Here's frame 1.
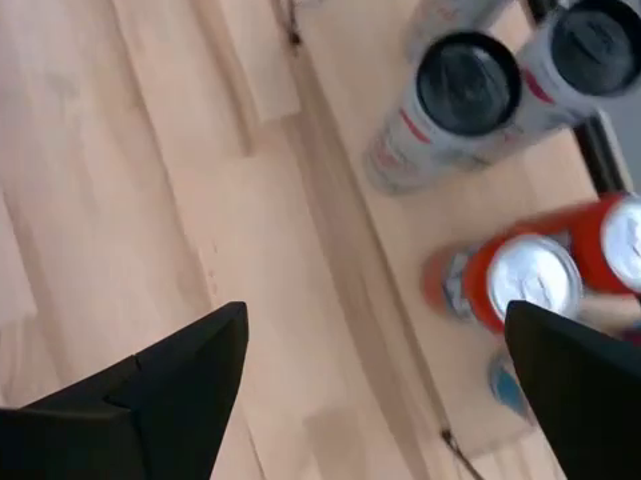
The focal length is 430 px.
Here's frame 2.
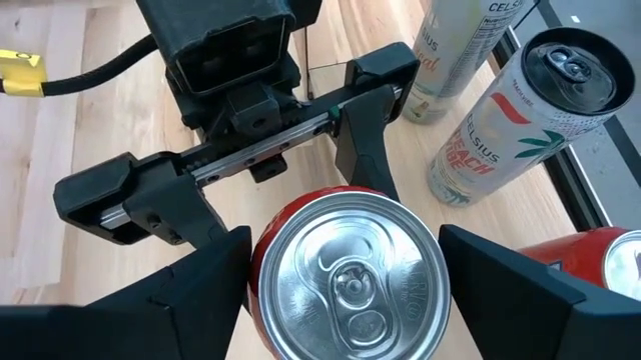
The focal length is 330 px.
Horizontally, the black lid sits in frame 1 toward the right.
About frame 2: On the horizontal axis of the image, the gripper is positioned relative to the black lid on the left.
